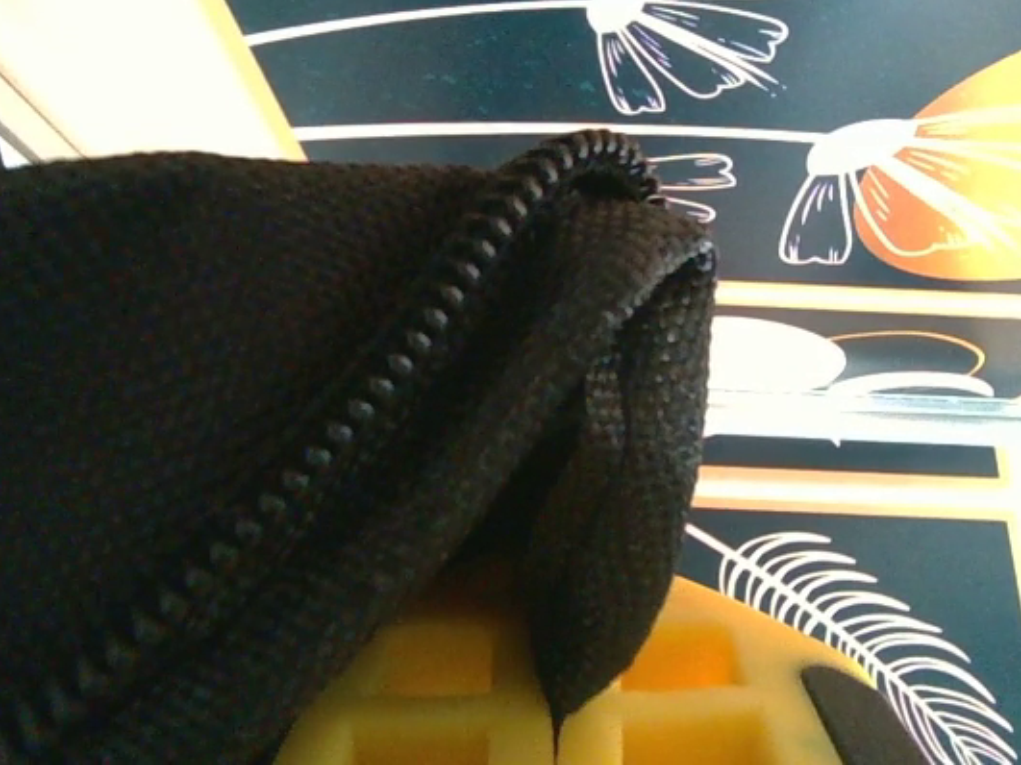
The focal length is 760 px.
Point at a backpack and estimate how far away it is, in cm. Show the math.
Position in the image: (214, 419)
Edges: (321, 166), (321, 689)
Size in pixels = 689 − 166 = 523 px
True size ≈ 4.2 cm
Distance from the camera = focal length × true size / size in pixels = 760 × 4.2 / 523 = 6.1 cm
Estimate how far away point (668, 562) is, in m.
0.06
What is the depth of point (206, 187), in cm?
6.1
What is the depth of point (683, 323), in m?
0.06
